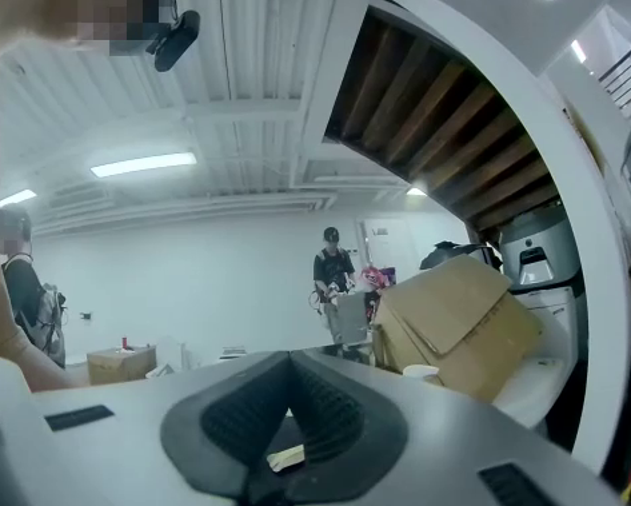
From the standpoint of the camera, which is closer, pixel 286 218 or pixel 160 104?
pixel 160 104

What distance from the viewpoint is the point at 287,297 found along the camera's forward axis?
2849 mm

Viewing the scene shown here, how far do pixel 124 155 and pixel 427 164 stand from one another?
3355 mm

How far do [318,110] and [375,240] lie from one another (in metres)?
2.319

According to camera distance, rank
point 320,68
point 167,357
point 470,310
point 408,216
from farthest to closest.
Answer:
point 408,216
point 167,357
point 320,68
point 470,310

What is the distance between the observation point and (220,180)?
266.4 cm

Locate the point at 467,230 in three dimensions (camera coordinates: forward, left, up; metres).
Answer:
(2.360, -2.012, 0.291)

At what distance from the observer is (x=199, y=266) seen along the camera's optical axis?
8.796ft

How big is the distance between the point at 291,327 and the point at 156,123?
113.29 inches

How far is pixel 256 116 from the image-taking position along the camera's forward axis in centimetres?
155.1

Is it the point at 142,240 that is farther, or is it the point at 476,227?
the point at 142,240

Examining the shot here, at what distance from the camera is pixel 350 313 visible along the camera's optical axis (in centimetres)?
140.5

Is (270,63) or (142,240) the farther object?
(142,240)

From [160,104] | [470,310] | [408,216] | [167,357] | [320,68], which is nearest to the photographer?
[470,310]

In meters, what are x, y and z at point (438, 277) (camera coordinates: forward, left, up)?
(0.697, -0.456, -0.089)

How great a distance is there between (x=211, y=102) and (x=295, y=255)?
2.234 meters

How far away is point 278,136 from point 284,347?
8.948ft

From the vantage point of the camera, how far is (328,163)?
8.475 feet

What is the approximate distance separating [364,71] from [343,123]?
0.575 meters

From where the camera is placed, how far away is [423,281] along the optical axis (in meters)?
0.673

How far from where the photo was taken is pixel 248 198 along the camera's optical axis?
2.632m

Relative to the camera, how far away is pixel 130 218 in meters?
2.420

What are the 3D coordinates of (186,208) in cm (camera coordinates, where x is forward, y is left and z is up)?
(245.9, 180.6, 62.4)
